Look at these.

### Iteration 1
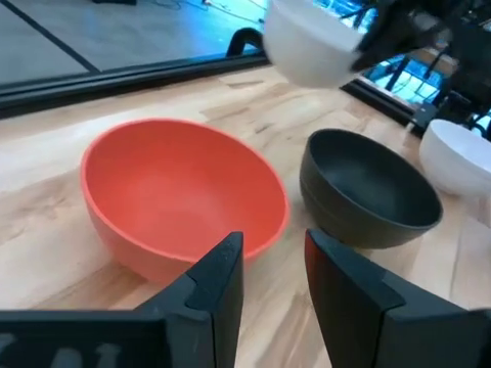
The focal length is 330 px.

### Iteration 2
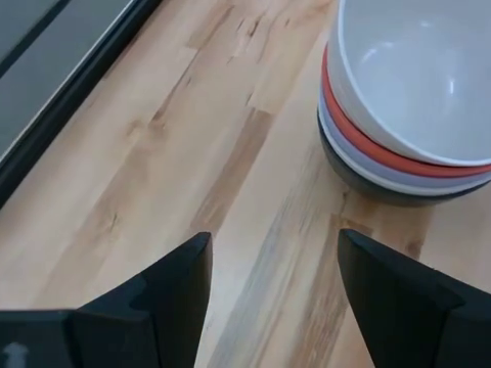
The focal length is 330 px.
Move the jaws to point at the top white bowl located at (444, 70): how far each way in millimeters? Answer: right: 136 millimeters, up: 54 millimeters
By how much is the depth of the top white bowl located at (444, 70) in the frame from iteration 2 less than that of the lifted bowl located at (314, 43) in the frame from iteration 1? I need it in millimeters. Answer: 110 millimeters
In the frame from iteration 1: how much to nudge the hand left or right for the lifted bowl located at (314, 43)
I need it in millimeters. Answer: right: 65 millimeters
